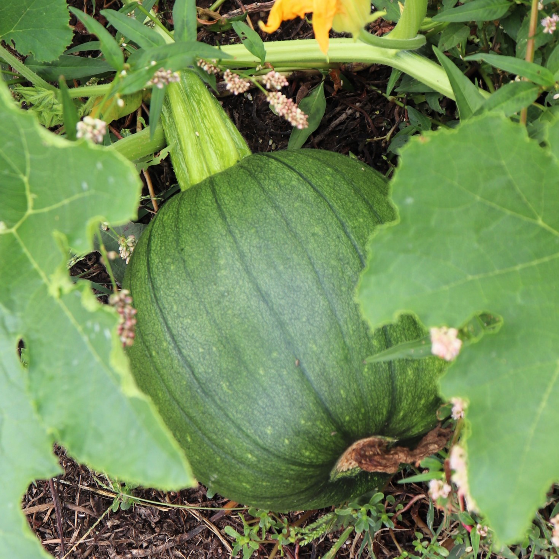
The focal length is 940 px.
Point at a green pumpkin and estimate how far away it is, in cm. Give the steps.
Position in the image: (272, 331)
Endpoints: (244, 158), (303, 507)
Size in the image = √((303 − 244)² + (507 − 158)²) = 354 px
Actual size ≈ 18.6 cm
Depth = focal length × actual size / size in the image = 940 × 18.6 / 354 = 49.4 cm
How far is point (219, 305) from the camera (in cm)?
48.6
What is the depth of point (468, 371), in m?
0.405
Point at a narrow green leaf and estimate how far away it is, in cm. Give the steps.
Position in the image: (177, 55)
Endpoints: (129, 60), (229, 55)
Size in the image = √((229 − 129)² + (60 − 55)²) = 100 px
Actual size ≈ 5.0 cm
Depth = focal length × actual size / size in the image = 940 × 5.0 / 100 = 47.0 cm
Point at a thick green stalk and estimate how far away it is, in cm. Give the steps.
Position in the image: (342, 55)
Endpoints: (223, 47), (444, 72)
Size in the image = √((444 − 223)² + (72 − 47)²) = 222 px
Actual size ≈ 13.3 cm
Depth = focal length × actual size / size in the image = 940 × 13.3 / 222 = 56.3 cm
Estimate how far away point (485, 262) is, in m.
0.408
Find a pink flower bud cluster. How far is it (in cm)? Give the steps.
Position in the image: (125, 316)
Endpoints: (121, 291), (129, 345)
Size in the image = √((129 − 121)² + (345 − 291)²) = 55 px
Actual size ≈ 2.5 cm
Depth = focal length × actual size / size in the image = 940 × 2.5 / 55 = 42.7 cm
